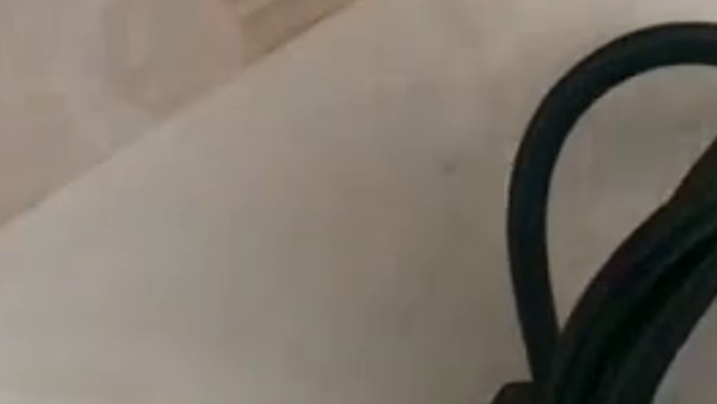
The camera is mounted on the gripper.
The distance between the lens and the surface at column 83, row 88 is 4.2 in.
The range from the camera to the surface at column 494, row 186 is 4.4 in.
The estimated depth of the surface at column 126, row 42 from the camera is 4.2 in.
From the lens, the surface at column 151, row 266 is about 4.4 in away.
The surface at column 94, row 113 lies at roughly 4.2 in from the camera.
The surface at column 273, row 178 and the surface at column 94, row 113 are 0.9 in apart.
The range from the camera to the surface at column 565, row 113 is 4.3 in.
